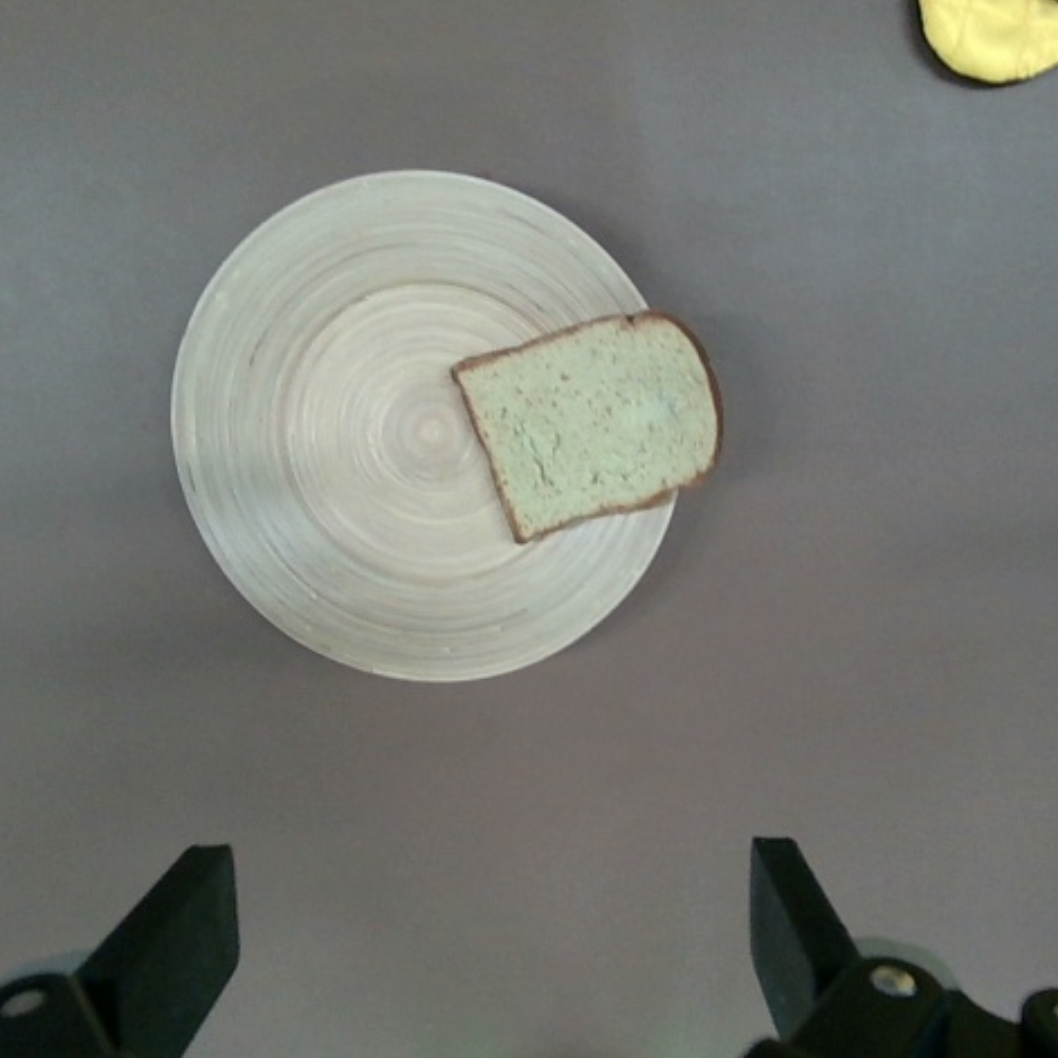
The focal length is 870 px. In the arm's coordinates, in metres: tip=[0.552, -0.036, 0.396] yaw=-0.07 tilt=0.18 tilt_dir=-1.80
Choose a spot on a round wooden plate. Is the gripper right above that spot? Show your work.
Round wooden plate: pixel (333, 463)
Spot straight below the gripper: (551, 473)
Gap right in the picture ≈ -0.138 m
Gap up in the picture ≈ 0.002 m
Picture right, in the arm's axes = (cos(yaw), sin(yaw)) = (cos(-0.07), sin(-0.07)) = (0.998, -0.070)
Picture up, in the arm's axes = (-sin(yaw), cos(yaw)) = (0.070, 0.998)
Move = gap right · picture right + gap up · picture up = -0.138 · (0.998, -0.070) + 0.002 · (0.070, 0.998) = (-0.138, 0.012) m
Goal = tip + move = (0.552, -0.036) + (-0.138, 0.012) = (0.414, -0.024) m
Length of the move = √((-0.138)² + 0.012²) = 0.139 m
Lined up (within 0.02 m)? 0.139 ≥ 0.02, so no
